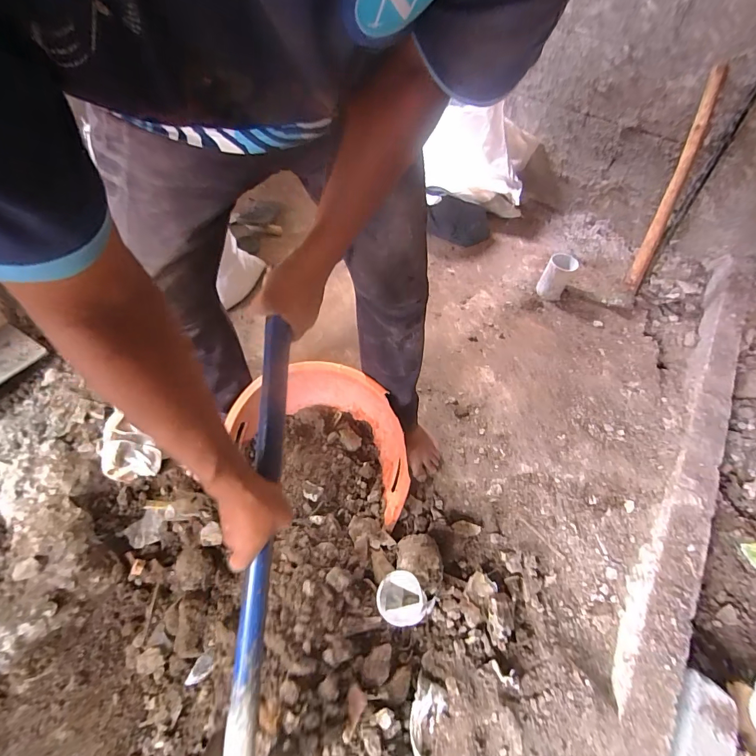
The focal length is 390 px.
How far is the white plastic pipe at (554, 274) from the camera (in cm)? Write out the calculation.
Edges: (569, 254), (542, 300)
True span: about 18.2 cm
Span in the image = sqrt((569 - 542)^2 + (300 - 254)^2) = 53 px
Distance = focal length * true span / span in the image = 390 * 18.2 / 53 = 133.9 cm
